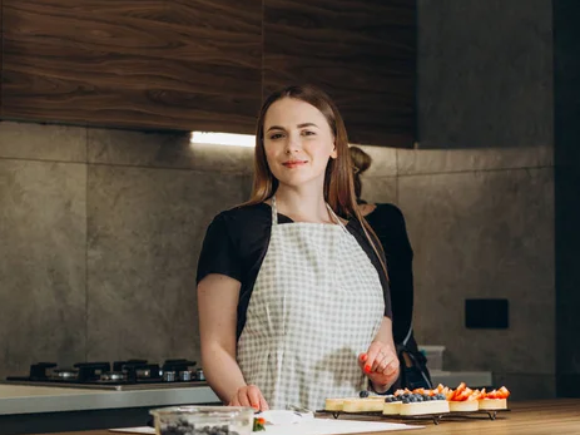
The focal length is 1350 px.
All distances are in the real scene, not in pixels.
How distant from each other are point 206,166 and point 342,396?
1.99 m

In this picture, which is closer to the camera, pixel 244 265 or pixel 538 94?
pixel 244 265

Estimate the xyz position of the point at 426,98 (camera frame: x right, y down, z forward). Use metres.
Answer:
(0.46, -0.40, 4.60)

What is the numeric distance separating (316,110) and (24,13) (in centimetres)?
135

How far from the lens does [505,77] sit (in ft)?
14.4

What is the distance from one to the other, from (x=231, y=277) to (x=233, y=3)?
71.1 inches

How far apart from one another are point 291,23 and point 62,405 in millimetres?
1502

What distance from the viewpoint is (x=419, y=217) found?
4.56 meters

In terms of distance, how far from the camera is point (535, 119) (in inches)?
169

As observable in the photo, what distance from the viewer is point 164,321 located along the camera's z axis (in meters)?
4.26

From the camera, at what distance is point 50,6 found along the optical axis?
3.62 m

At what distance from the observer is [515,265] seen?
14.1 feet

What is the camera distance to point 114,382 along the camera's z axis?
3.54 metres

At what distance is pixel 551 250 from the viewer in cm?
422

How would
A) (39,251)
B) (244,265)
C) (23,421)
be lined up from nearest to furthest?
1. (244,265)
2. (23,421)
3. (39,251)

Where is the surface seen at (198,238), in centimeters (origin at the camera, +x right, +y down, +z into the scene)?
(-29, 7, 435)

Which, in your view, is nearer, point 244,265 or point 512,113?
point 244,265

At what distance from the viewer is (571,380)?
4.23 m

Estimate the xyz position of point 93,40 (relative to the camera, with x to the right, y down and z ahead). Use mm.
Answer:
(-541, -486, 3713)

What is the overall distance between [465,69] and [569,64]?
36 centimetres

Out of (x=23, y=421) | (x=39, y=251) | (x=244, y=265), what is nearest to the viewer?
(x=244, y=265)

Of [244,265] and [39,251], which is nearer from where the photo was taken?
[244,265]

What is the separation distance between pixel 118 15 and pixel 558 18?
1.42 meters
